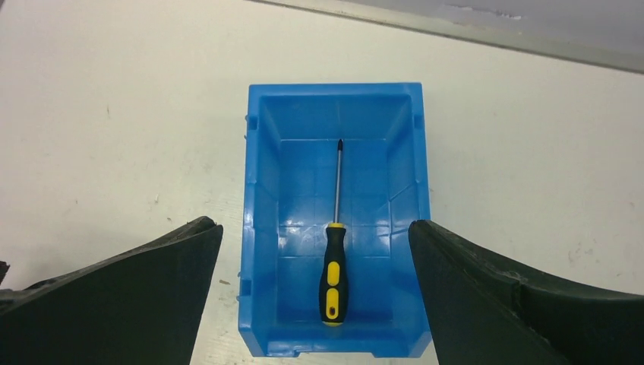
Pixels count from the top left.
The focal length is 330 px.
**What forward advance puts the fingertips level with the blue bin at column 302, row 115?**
Roughly 0.18 m.

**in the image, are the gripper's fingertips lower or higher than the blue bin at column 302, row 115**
Lower.

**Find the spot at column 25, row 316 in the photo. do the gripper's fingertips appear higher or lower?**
Higher.

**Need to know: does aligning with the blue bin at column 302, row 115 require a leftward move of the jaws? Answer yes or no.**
yes

